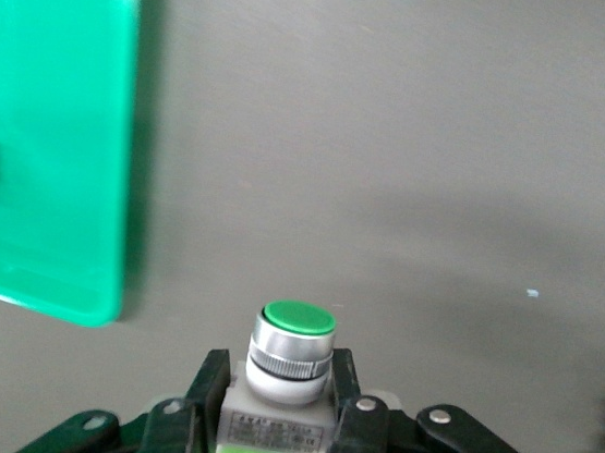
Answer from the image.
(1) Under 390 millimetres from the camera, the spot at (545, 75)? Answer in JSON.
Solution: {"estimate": true}
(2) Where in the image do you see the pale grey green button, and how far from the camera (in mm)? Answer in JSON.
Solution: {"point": [294, 340], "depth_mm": 130}
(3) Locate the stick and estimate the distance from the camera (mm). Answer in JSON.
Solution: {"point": null, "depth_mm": null}
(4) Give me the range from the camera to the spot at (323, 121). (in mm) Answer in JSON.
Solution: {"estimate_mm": 328}
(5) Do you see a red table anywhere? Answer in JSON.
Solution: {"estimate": false}
